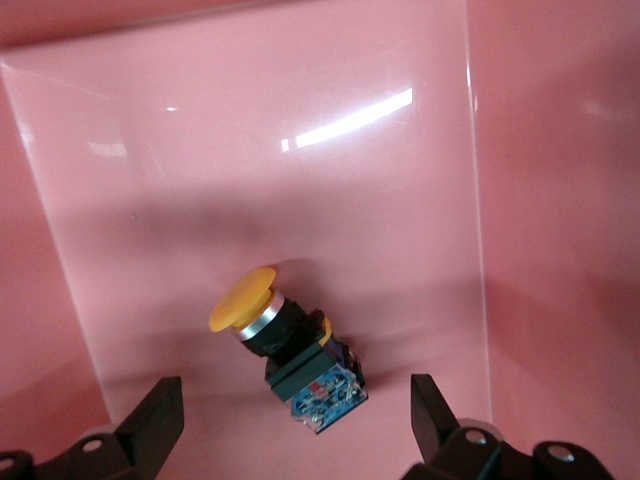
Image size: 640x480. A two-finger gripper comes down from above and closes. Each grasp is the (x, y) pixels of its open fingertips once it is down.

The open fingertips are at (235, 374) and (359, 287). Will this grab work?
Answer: Yes

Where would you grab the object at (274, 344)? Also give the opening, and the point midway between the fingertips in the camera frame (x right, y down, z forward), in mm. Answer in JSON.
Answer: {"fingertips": [[256, 369], [341, 302]], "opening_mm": 59, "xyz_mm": [-13, 49, 200]}

